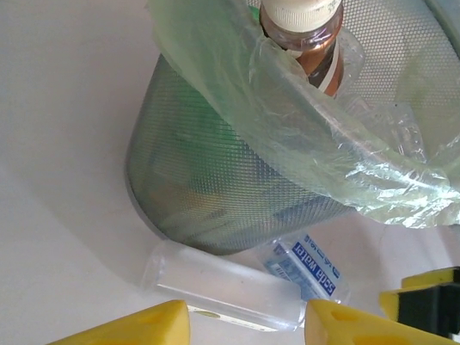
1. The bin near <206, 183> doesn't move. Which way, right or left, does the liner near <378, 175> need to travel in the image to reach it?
Left.
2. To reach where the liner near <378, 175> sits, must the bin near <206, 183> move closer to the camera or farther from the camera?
Closer.
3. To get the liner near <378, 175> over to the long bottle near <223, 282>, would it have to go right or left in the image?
Left.
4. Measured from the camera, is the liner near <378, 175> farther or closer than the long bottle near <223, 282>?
Closer.
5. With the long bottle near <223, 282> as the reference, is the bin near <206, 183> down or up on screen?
Up.
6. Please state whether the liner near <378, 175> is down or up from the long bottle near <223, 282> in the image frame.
Up.
